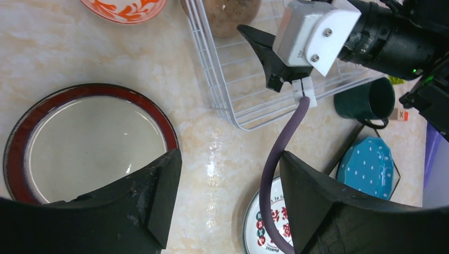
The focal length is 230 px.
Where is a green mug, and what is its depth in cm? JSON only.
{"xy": [366, 101], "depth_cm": 44.0}
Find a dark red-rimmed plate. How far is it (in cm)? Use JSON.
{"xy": [90, 143], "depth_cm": 30.7}
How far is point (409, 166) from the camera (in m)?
0.66
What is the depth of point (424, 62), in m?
0.21
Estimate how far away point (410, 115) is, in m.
0.66
